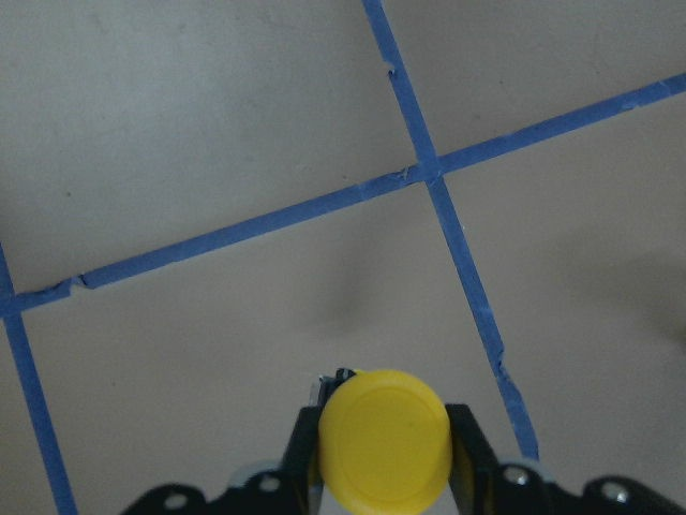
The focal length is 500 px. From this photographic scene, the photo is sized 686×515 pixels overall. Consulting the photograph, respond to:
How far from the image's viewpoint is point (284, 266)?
0.887 ft

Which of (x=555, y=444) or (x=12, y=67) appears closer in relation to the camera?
(x=555, y=444)

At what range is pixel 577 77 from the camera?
274 mm

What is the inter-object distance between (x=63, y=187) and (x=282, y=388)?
164mm

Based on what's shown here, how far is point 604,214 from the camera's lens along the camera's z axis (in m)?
0.27

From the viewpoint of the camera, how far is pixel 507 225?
26.9 centimetres

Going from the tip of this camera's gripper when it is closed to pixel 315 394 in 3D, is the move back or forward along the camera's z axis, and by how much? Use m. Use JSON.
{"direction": "forward", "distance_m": 0.103}

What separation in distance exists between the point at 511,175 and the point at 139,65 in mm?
216

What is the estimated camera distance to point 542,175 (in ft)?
0.89

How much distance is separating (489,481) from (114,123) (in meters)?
0.26

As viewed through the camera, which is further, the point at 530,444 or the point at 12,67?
the point at 12,67

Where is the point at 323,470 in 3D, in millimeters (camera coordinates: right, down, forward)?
(-6, 60, 142)

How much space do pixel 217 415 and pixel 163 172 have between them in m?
0.14

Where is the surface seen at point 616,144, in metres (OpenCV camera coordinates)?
(0.148, -0.062, 0.271)

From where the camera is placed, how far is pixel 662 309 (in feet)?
0.87

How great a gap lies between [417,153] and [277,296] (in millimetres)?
109

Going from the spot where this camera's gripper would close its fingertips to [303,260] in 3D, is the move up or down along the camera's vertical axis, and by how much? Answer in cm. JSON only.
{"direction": "up", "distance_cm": 5.6}

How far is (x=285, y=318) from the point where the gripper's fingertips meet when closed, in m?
0.12

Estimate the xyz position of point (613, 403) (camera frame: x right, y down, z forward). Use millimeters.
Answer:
(141, 77, 262)

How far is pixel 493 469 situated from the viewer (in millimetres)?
117

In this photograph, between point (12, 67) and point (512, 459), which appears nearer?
point (512, 459)

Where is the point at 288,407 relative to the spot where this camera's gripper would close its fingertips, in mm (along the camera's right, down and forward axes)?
(-42, 22, 105)

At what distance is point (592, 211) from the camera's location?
0.27 meters

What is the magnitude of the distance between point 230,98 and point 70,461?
21.5 centimetres

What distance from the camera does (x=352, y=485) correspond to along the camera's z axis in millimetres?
138
